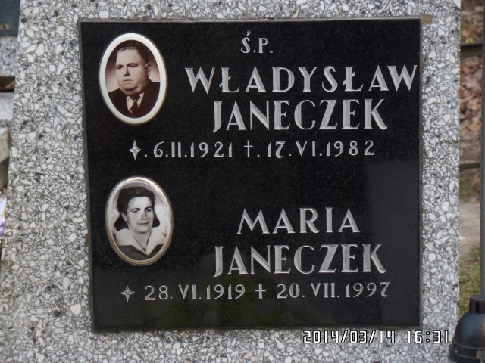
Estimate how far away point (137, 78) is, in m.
2.602
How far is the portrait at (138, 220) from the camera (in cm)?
265.9
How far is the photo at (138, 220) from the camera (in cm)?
265.9
